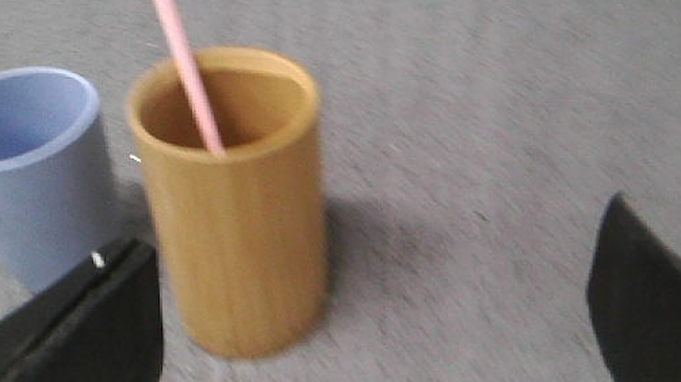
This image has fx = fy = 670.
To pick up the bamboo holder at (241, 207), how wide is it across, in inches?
3.0 inches.
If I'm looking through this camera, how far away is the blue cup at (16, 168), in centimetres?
29.4 centimetres.
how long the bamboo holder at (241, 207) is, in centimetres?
15.3 centimetres.
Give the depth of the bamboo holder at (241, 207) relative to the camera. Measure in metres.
0.274 metres.
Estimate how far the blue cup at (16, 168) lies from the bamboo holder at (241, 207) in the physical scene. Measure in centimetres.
10.4 centimetres.
